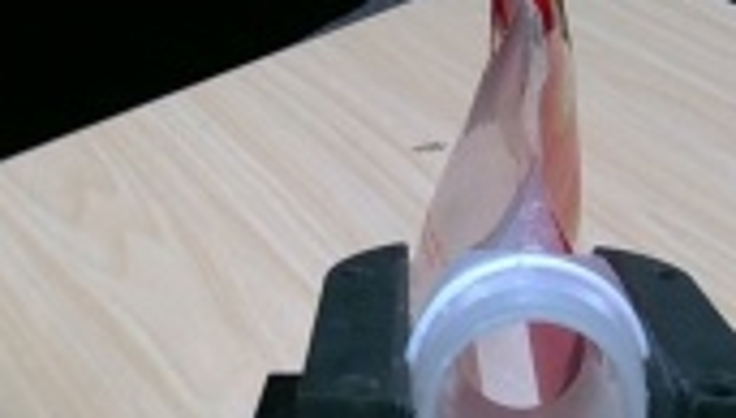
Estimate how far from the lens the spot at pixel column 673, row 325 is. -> roughly 0.086 m
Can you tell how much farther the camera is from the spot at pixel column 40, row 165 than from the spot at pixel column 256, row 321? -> roughly 0.076 m
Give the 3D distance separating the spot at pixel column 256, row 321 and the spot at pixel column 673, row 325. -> roughly 0.267 m
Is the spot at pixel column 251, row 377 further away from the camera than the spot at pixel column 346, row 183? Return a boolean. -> false
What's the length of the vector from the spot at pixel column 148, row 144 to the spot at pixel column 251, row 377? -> roughly 0.149 m
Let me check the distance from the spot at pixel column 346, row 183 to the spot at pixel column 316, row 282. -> roughly 0.060 m
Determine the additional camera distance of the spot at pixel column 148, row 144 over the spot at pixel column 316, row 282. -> roughly 0.072 m
